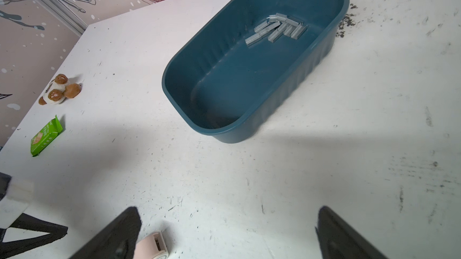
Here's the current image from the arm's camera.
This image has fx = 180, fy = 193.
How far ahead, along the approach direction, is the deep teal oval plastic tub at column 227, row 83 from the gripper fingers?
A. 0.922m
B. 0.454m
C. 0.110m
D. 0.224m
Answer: D
